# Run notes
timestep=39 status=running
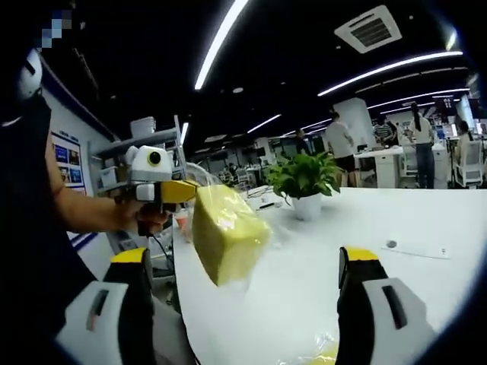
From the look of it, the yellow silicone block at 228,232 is 0.10 m from the camera.
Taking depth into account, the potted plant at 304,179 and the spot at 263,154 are 5.26 m apart.
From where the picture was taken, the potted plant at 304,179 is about 0.65 m away.
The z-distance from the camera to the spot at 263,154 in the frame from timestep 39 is 5.81 m.
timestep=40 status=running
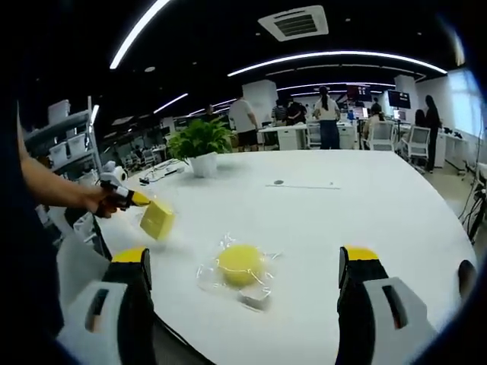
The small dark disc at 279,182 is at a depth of 0.63 m.
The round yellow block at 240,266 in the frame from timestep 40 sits 0.24 m from the camera.
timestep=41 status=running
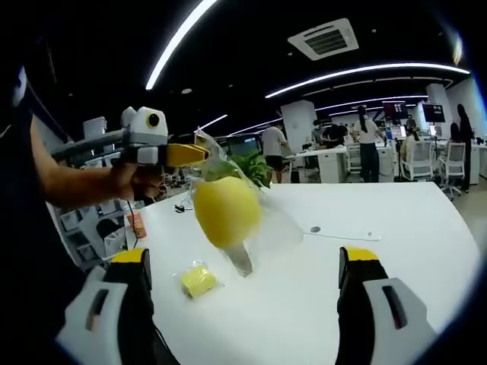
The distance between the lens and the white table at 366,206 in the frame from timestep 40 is 0.36 m.
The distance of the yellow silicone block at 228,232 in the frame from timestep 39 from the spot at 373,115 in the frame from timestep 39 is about 6.42 m.
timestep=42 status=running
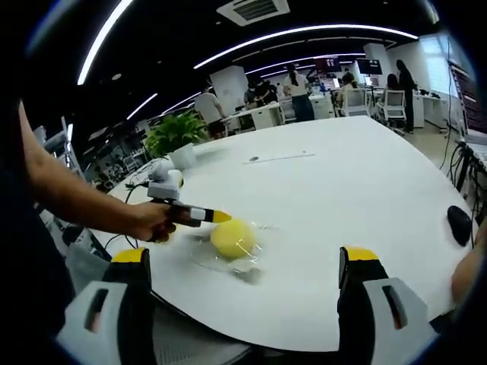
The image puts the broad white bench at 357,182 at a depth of 0.33 m.
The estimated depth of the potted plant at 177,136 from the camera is 0.79 m.
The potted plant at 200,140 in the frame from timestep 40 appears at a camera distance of 0.79 m.
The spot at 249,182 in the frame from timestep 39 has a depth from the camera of 5.75 m.
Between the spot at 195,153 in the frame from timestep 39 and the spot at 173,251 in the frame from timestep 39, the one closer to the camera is the spot at 173,251 in the frame from timestep 39.
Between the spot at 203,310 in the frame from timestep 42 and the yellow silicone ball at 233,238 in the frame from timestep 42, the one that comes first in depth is the spot at 203,310 in the frame from timestep 42.
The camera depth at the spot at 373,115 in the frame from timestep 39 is 3.97 m.
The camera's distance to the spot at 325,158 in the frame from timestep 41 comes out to 2.76 m.
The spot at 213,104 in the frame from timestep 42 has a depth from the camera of 2.96 m.
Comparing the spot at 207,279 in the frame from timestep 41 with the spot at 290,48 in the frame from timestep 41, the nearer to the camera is the spot at 207,279 in the frame from timestep 41.
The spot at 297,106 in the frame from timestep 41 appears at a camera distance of 4.96 m.
